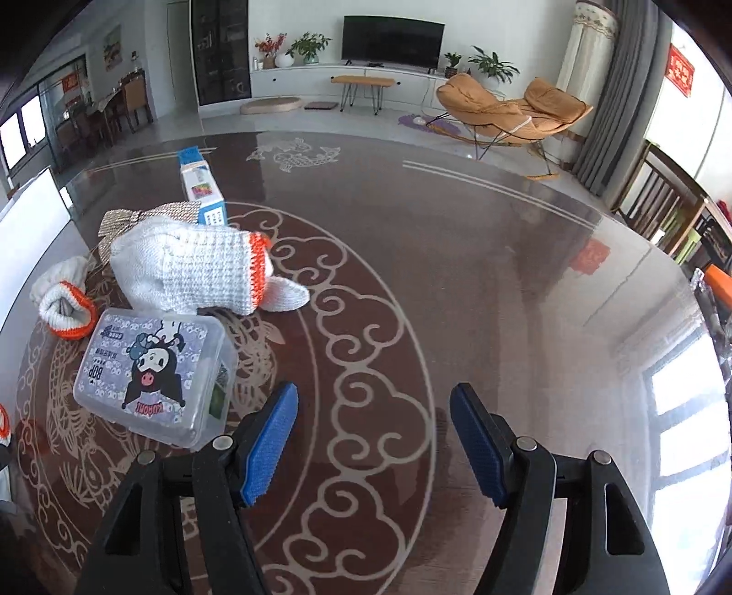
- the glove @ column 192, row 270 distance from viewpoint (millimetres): 107
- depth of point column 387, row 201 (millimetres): 226
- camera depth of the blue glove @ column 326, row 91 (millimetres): No blue glove visible
